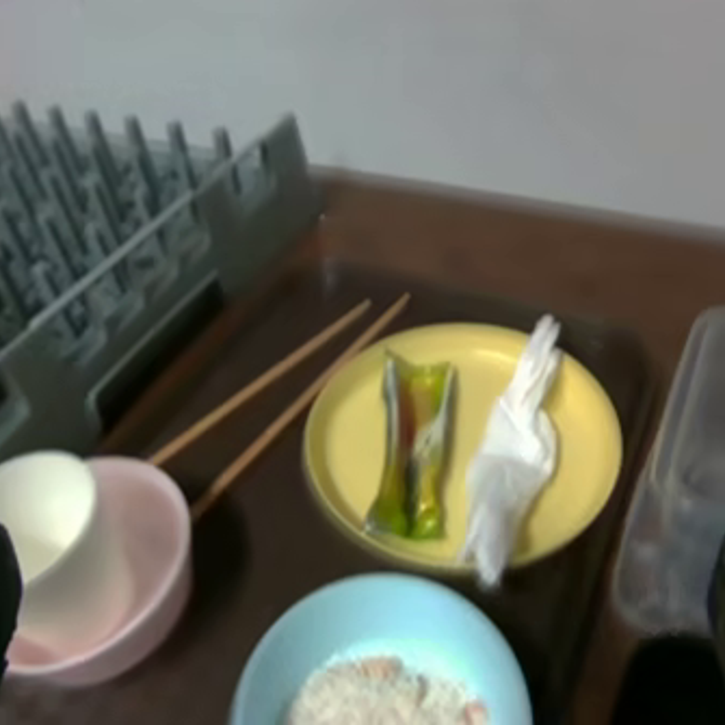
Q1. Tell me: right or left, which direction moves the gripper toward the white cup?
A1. left

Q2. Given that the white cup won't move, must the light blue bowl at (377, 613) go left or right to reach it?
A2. left

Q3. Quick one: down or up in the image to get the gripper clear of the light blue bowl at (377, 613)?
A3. up

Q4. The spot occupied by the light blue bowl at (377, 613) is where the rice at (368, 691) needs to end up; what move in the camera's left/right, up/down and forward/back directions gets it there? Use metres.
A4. right 0.004, up 0.034, forward 0.006

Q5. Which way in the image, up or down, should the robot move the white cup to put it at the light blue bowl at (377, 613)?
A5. down

